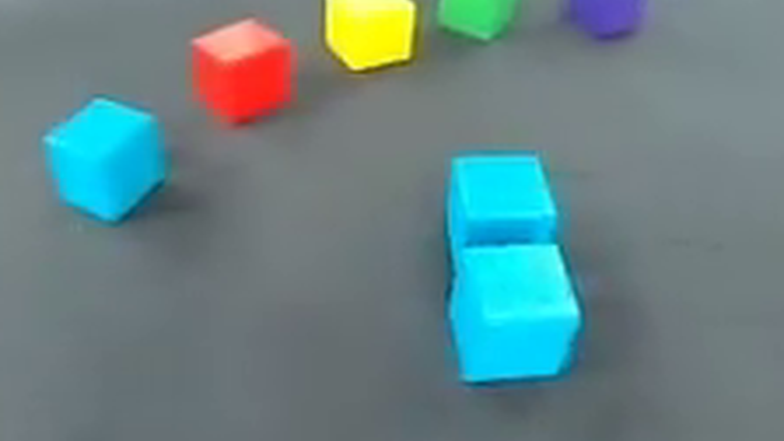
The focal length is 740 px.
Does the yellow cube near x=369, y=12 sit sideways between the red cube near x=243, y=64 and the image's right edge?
yes
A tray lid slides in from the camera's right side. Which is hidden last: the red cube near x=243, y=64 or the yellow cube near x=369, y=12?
the red cube
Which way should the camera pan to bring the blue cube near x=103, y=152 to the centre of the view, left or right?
left
